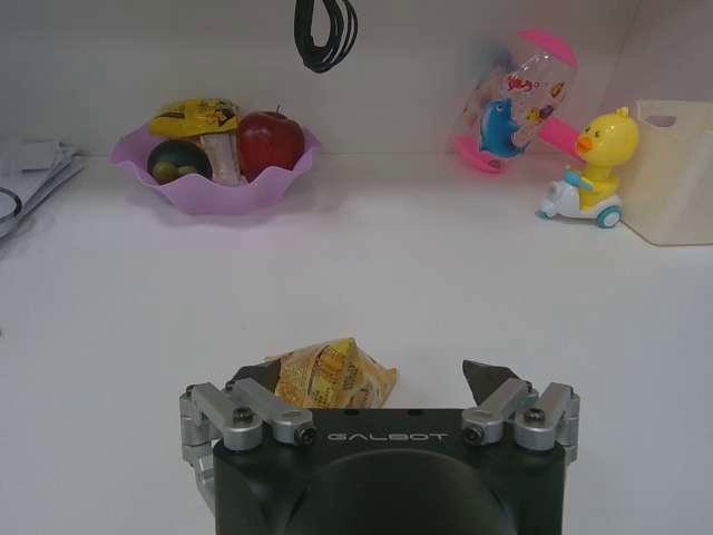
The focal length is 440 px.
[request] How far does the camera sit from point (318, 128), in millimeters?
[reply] 592 millimeters
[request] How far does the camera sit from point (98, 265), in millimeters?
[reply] 371 millimeters
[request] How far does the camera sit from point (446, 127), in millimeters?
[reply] 617 millimeters
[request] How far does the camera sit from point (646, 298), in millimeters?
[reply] 381 millimeters
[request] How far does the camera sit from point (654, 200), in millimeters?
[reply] 446 millimeters
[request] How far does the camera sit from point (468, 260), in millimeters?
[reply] 412 millimeters
